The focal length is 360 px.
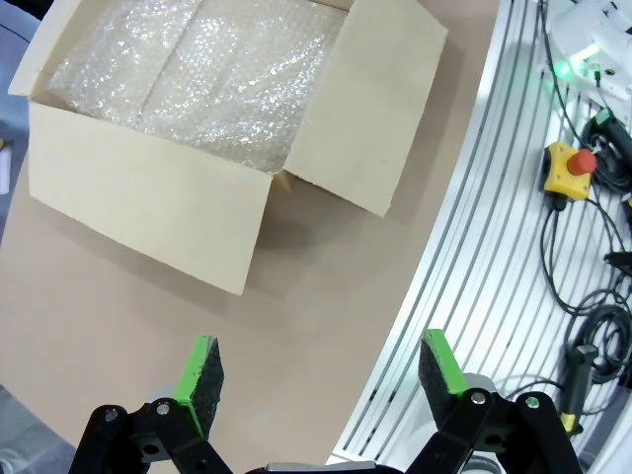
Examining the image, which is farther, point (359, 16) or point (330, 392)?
point (330, 392)

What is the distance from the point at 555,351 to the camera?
515 millimetres

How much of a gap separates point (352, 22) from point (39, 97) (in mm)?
398

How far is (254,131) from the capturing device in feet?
1.254

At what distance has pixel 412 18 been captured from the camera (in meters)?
0.327

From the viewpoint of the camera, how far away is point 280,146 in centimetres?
37.9

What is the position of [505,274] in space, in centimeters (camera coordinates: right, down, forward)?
(30.9, 5.2, 52.6)

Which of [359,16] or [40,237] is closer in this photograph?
[359,16]

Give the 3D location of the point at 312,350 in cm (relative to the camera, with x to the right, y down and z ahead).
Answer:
(-0.3, 12.3, 39.7)

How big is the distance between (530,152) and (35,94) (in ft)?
2.490

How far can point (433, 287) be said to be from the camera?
0.530 m

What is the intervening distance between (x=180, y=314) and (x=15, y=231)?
32.9cm

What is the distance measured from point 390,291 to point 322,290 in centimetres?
7.7

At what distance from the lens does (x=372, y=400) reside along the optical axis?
530 millimetres

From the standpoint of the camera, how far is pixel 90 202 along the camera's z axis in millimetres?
355

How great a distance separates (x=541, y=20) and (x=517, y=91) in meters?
0.209

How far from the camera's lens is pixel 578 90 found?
20.59 inches

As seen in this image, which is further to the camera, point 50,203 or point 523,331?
point 523,331

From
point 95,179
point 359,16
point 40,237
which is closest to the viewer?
point 359,16

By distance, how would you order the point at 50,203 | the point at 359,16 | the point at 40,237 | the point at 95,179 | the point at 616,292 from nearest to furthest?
the point at 359,16, the point at 95,179, the point at 50,203, the point at 40,237, the point at 616,292

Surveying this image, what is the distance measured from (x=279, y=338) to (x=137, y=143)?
10.27 inches

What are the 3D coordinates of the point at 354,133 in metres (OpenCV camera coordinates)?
(0.035, -0.100, 0.318)

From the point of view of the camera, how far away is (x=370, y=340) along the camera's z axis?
0.393 meters
